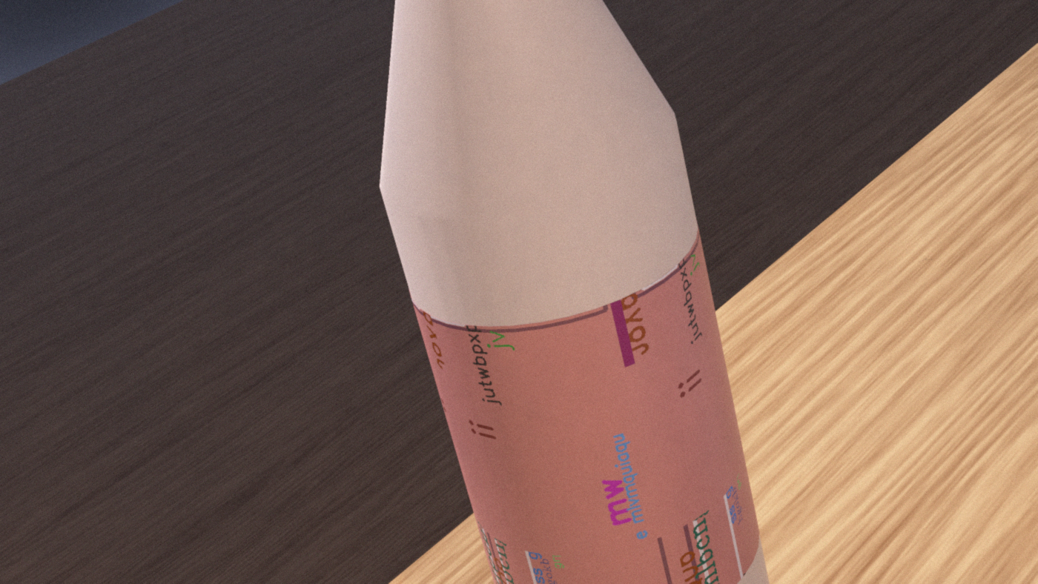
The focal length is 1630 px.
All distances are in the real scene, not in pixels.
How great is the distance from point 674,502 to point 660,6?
3.850m

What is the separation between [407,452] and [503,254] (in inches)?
83.43

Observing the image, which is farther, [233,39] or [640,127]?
[233,39]

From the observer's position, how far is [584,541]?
32.6 centimetres

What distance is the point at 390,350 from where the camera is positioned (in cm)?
270.9

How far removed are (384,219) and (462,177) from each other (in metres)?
2.957

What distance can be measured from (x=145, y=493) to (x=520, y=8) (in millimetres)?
2277

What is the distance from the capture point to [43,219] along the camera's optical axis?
3.715 meters

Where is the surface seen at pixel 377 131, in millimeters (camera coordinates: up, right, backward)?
(368, -324, -3727)

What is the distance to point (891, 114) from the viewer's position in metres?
3.119

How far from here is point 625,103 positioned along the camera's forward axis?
0.300 metres

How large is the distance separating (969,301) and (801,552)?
0.133 meters

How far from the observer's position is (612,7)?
4.171 metres

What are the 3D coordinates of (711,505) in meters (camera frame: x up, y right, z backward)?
(-0.044, 0.039, -0.332)

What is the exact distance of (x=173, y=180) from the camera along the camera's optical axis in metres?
3.750

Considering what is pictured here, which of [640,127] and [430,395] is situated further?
[430,395]

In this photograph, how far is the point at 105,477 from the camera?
8.343 feet

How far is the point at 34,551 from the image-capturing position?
239.0cm

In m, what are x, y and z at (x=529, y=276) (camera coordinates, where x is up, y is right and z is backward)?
(0.003, 0.002, -0.300)

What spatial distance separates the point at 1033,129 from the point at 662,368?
348 mm

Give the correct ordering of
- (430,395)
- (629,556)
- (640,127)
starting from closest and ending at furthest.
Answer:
(640,127)
(629,556)
(430,395)

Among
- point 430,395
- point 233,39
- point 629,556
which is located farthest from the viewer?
point 233,39
